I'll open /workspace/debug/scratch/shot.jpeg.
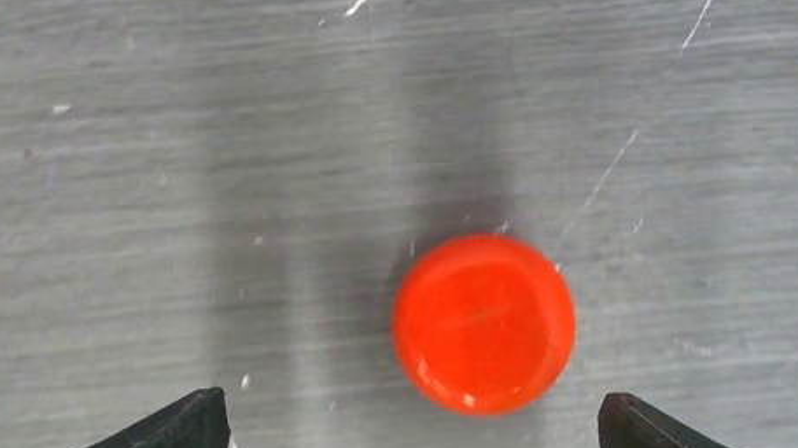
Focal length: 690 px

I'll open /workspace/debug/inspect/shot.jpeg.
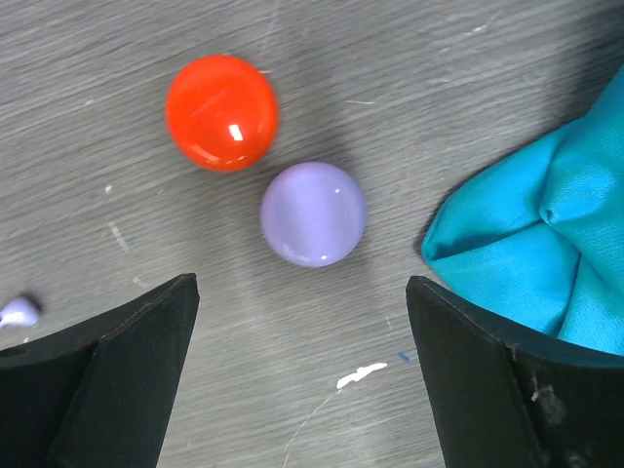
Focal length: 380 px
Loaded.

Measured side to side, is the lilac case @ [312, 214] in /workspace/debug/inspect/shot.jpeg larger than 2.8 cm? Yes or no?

yes

